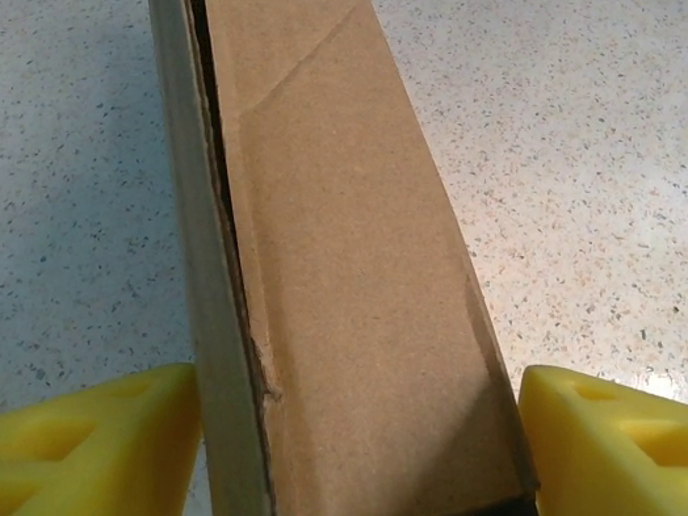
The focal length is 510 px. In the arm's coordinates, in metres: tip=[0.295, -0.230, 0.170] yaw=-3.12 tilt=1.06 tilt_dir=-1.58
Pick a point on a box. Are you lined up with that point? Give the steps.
Box: pixel (357, 398)
Going straight down, the gripper lands at: (360, 391)
Gap right in the image ≈ -0.001 m
Gap up in the image ≈ -0.004 m
Image right, in the arm's axes = (cos(yaw), sin(yaw)) = (cos(-3.12), sin(-3.12)) = (-1.000, -0.022)
Image up, in the arm's axes = (-sin(yaw), cos(yaw)) = (0.022, -1.000)
Move = gap right × image right + gap up × image up = -0.001 × (-1.000, -0.022) + (-0.004) × (0.022, -1.000) = (0.001, 0.004) m
New position = tip + move = (0.295, -0.230) + (0.001, 0.004) = (0.296, -0.226) m
Distance to move = √(0.001² + 0.004²) = 0.004 m
Lined up (within 0.02 m)? 0.004 < 0.02, so yes
